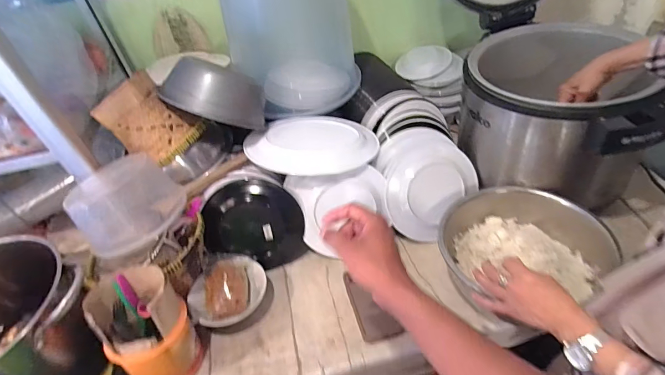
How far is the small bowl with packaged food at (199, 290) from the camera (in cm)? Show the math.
Edge pixels: (187, 294), (265, 294)
True size ≈ 16.1 cm
Size in the image = 265 − 187 = 78 px
Focal length ≈ 370 px
Depth = focal length × true size / size in the image = 370 × 16.1 / 78 = 76.4 cm
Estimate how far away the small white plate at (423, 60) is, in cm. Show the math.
Edge pixels: (394, 67), (453, 58)
True size ≈ 18.1 cm
Size in the image = √((453 − 394)² + (67 − 58)²) = 60 px
Depth = focal length × true size / size in the image = 370 × 18.1 / 60 = 111.6 cm
